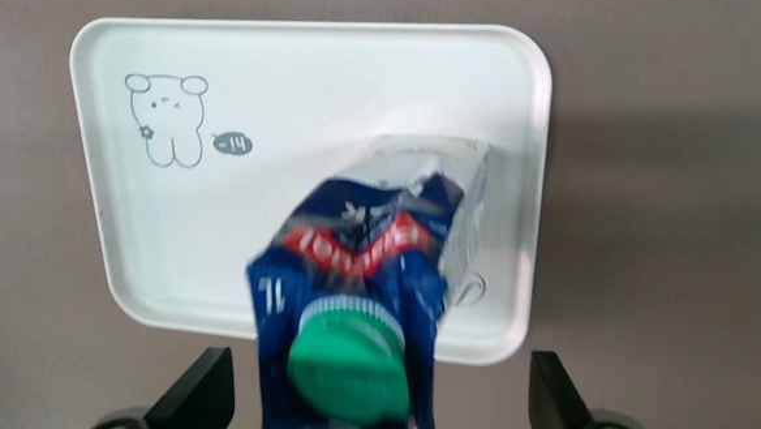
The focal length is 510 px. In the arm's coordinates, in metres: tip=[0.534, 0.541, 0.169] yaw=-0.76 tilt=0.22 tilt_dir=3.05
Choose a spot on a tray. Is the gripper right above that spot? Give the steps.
Tray: pixel (270, 103)
Going straight down, the gripper lands at: (386, 364)
Gap right in the image ≈ -0.114 m
Gap up in the image ≈ 0.067 m
Image right, in the arm's axes = (cos(yaw), sin(yaw)) = (cos(-0.76), sin(-0.76)) = (0.725, -0.689)
Image up, in the arm's axes = (-sin(yaw), cos(yaw)) = (0.689, 0.725)
Move = gap right · image right + gap up · image up = -0.114 · (0.725, -0.689) + 0.067 · (0.689, 0.725) = (-0.036, 0.127) m
Target = tip + move = (0.534, 0.541) + (-0.036, 0.127) = (0.498, 0.668) m
Distance to move = √((-0.036)² + 0.127²) = 0.132 m
Lined up (within 0.02 m)? 0.132 ≥ 0.02, so no
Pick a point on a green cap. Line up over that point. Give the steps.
Green cap: pixel (345, 368)
Going straight down, the gripper lands at: (386, 364)
Gap right in the image ≈ -0.004 m
Gap up in the image ≈ 0.018 m
Image right, in the arm's axes = (cos(yaw), sin(yaw)) = (cos(-0.76), sin(-0.76)) = (0.725, -0.689)
Image up, in the arm's axes = (-sin(yaw), cos(yaw)) = (0.689, 0.725)
Move = gap right · image right + gap up · image up = -0.004 · (0.725, -0.689) + 0.018 · (0.689, 0.725) = (0.010, 0.016) m
Target = tip + move = (0.534, 0.541) + (0.010, 0.016) = (0.544, 0.557) m
Distance to move = √(0.010² + 0.016²) = 0.019 m
Lined up already (within 0.02 m)? 0.019 < 0.02, so yes
